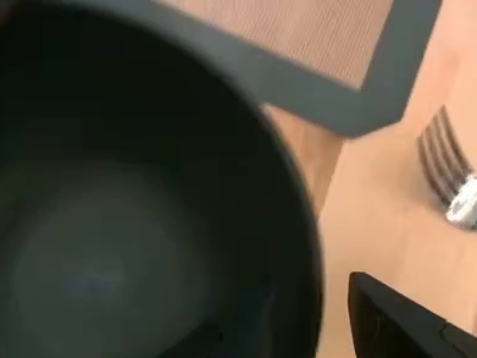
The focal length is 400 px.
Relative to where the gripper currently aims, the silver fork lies 7.9cm to the right and 0.5cm up.
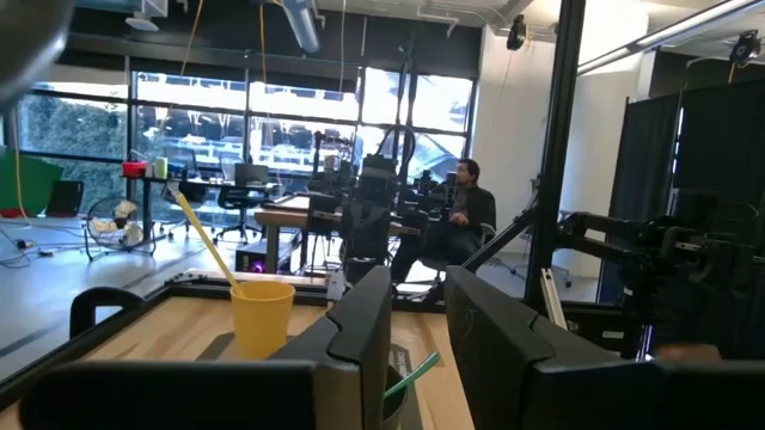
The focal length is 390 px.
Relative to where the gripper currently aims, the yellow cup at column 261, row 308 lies 16.5cm to the left and 21.2cm down.
